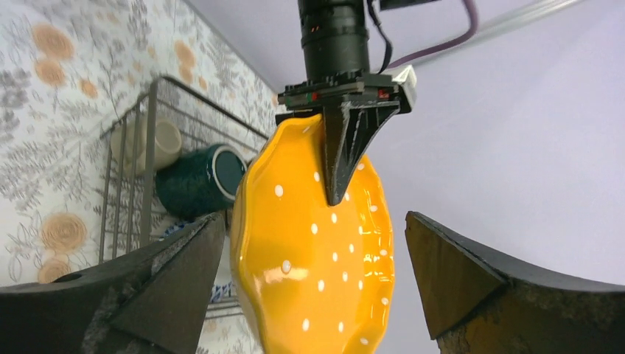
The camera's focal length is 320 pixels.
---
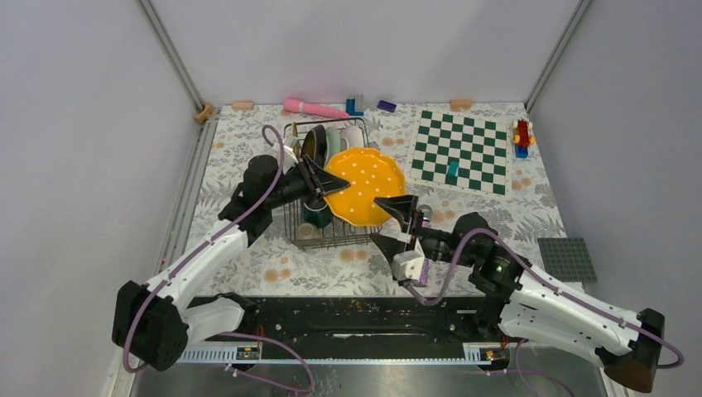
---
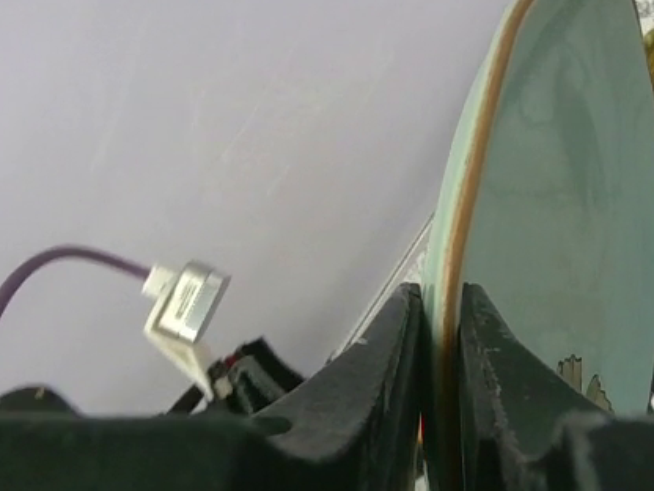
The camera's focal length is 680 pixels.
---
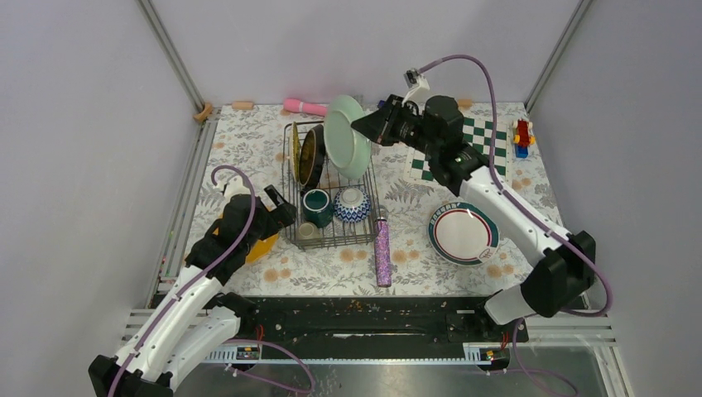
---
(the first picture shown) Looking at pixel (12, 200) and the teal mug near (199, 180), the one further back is the teal mug near (199, 180).
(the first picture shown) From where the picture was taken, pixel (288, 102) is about 262 mm away.
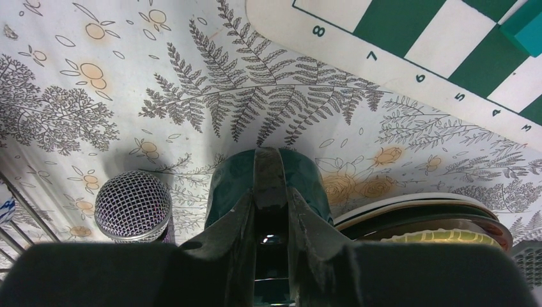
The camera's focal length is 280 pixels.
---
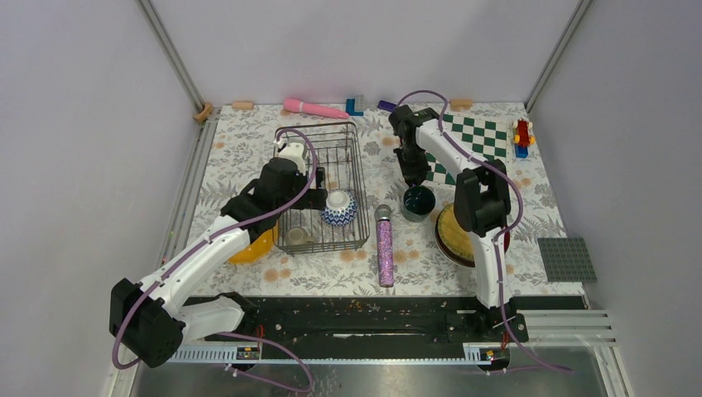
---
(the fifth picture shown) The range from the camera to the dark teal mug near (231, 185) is 164 mm.
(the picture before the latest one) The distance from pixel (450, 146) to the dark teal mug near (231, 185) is 178 mm.
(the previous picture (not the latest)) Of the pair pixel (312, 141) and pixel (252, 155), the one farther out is pixel (312, 141).
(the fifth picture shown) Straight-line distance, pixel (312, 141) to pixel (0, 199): 208 mm.
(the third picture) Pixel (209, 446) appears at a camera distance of 35 mm.
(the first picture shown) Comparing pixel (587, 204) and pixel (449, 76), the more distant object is pixel (449, 76).
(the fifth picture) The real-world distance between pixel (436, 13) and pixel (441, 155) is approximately 120 mm.
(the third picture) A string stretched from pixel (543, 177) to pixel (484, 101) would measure 60 mm.
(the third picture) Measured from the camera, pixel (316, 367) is 891 mm away.
